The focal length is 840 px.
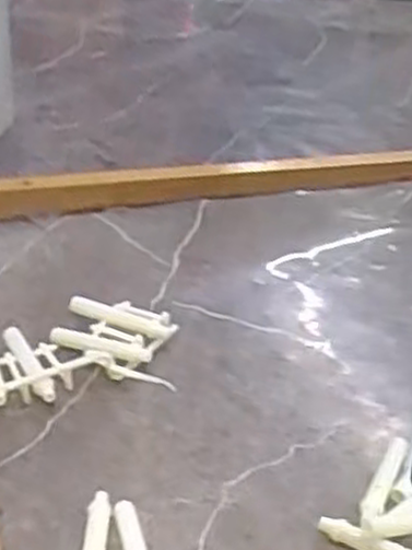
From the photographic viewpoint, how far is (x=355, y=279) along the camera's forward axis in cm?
85.7

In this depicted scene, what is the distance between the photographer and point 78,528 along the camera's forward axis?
55.2 cm

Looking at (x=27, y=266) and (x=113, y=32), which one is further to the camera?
(x=113, y=32)

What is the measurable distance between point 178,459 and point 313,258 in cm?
31.9

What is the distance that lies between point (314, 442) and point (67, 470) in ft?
0.635

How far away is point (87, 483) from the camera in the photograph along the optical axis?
1.928ft

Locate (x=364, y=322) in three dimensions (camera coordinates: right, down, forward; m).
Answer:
(0.148, 0.045, 0.795)

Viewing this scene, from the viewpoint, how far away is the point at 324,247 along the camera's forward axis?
0.881 m

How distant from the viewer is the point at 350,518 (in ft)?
1.838

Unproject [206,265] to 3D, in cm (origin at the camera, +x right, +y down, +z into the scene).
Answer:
(0.0, -0.8, 86.8)

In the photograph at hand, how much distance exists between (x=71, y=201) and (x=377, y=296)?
1.064 feet

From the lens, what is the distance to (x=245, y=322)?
0.789 metres

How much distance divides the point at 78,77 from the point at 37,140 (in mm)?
181

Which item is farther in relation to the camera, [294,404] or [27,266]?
[27,266]

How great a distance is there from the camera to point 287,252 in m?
0.869

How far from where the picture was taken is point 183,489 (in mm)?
593

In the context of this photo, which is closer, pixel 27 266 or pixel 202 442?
pixel 202 442

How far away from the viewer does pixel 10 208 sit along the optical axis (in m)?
0.846

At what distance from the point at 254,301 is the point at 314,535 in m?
0.306

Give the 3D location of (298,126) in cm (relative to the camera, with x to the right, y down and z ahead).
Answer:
(11.6, -18.1, 110.2)

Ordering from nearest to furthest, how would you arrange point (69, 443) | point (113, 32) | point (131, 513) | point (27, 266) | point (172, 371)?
1. point (131, 513)
2. point (69, 443)
3. point (172, 371)
4. point (27, 266)
5. point (113, 32)

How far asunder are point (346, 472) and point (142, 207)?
40.1 cm

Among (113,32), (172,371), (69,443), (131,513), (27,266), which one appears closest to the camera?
(131,513)
